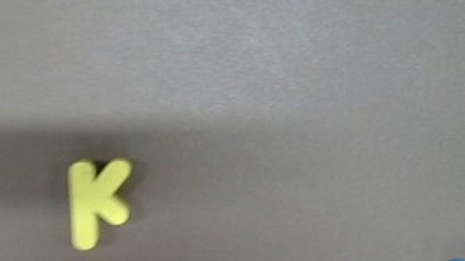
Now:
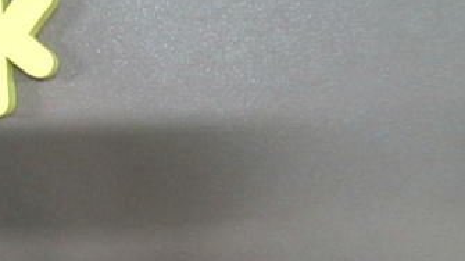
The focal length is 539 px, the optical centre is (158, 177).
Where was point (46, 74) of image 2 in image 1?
[120, 222]
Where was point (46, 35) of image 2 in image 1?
[120, 193]
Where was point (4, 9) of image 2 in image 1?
[94, 179]
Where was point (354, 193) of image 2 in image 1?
out of view
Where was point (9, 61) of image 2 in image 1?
[95, 214]
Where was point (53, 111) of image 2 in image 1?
[123, 243]
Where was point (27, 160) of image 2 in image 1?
out of view
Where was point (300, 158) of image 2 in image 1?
out of view
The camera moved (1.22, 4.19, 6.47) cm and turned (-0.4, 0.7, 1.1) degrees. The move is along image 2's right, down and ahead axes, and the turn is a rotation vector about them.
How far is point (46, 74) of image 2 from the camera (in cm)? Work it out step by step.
Match in image 1: (120, 222)
Lens distortion: small
Without the rotation = (120, 222) rotated by (0.4, -0.7, -1.1) degrees = (114, 219)
Parallax in y = 219 - 74 = 145 px
Pixels from centre = 219 - 177 = 42 px
Depth = (focal length · move down - pixels from centre · move ahead) / parallax = (539 · 4.19 - 42 · 6.47) / 145 = (2258.41 - 271.74) / 145 = 1986.67 / 145 = 13.7 cm
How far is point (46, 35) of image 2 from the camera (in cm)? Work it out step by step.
Match in image 1: (120, 193)
Lens distortion: small
Without the rotation = (120, 193) rotated by (0.4, -0.7, -1.1) degrees = (114, 190)
Parallax in y = 190 - 35 = 155 px
Pixels from centre = 190 - 177 = 13 px
Depth = (focal length · move down - pixels from centre · move ahead) / parallax = (539 · 4.19 - 13 · 6.47) / 155 = (2258.41 - 84.11) / 155 = 2174.3 / 155 = 14.0 cm
